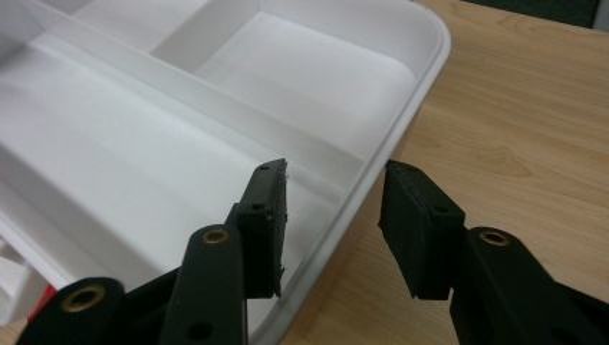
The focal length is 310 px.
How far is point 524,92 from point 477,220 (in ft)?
0.447

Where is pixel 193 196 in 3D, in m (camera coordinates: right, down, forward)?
(-0.065, 0.014, 0.184)

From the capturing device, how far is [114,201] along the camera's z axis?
184 millimetres

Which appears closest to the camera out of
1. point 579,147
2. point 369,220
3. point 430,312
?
point 430,312

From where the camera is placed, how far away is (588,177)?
22.9 cm

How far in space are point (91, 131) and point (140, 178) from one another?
5.8 cm

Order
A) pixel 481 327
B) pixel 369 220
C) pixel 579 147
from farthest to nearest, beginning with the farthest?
1. pixel 579 147
2. pixel 369 220
3. pixel 481 327

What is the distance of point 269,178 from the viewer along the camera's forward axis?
9.0 cm

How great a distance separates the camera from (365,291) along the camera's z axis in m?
0.201

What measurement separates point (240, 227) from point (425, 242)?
0.144 feet

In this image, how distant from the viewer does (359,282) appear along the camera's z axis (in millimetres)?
203

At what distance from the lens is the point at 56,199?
7.24 inches

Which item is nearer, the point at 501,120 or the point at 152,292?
the point at 152,292

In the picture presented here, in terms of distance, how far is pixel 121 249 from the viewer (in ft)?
0.552

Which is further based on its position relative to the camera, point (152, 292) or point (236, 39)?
point (236, 39)

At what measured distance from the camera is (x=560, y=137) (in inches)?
9.72

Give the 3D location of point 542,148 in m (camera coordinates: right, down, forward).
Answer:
(0.187, -0.018, 0.243)

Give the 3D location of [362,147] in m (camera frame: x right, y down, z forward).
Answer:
(0.038, -0.016, 0.203)

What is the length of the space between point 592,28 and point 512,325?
62.39 inches

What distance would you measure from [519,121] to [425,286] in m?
0.243

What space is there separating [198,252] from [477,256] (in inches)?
2.22

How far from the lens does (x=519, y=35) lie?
0.306 metres
